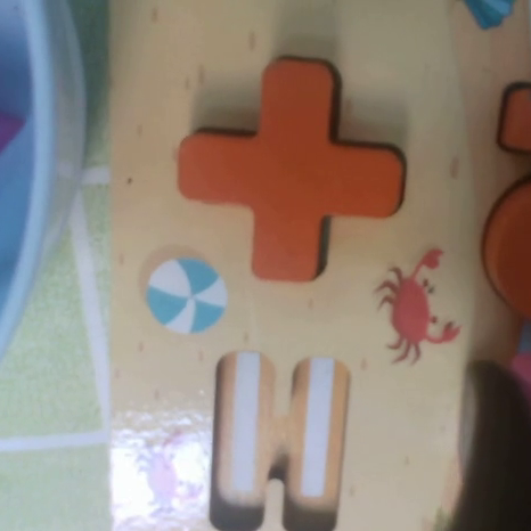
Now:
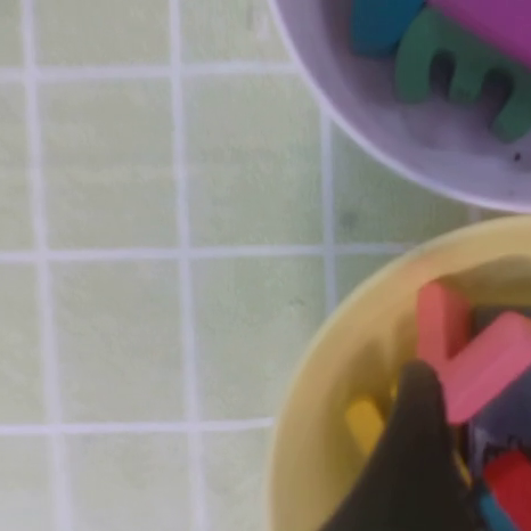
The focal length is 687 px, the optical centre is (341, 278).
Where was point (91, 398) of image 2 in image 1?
out of view
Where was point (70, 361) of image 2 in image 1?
out of view
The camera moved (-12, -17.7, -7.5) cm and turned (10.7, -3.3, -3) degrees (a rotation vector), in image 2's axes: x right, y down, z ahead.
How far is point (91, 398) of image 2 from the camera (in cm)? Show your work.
In image 1: out of view, so can't triangulate
Depth by eye ≈ 19.8 cm
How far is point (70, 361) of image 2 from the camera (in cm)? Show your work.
In image 1: out of view, so can't triangulate
Depth by eye ≈ 19.8 cm
